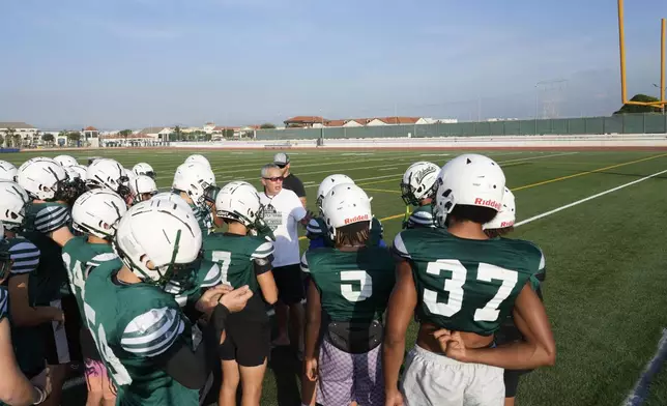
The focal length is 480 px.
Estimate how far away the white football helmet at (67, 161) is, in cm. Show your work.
Edges: (53, 157), (78, 164)
True size: about 36.5 cm
Size in the image = sqrt((78 - 53)^2 + (164 - 157)^2) = 26 px
Depth = focal length * true size / size in the image = 480 * 36.5 / 26 = 673.8 cm
